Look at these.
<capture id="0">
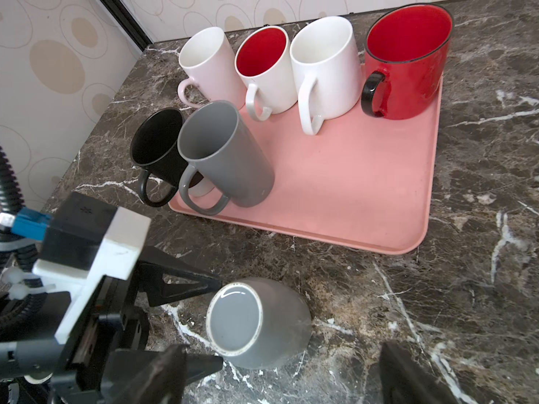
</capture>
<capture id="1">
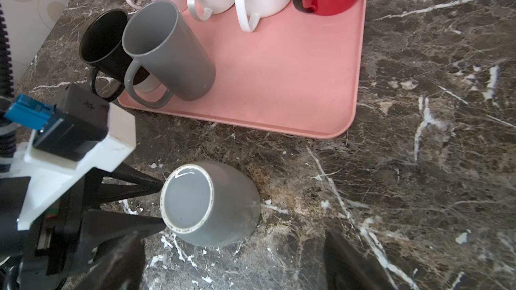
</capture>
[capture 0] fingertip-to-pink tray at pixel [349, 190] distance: 249 millimeters
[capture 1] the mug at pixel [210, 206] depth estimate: 182 millimeters
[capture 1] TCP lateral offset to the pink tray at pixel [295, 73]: right: 88 millimeters
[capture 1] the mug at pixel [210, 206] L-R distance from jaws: left: 16 millimeters
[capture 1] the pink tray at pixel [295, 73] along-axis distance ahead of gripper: 238 millimeters
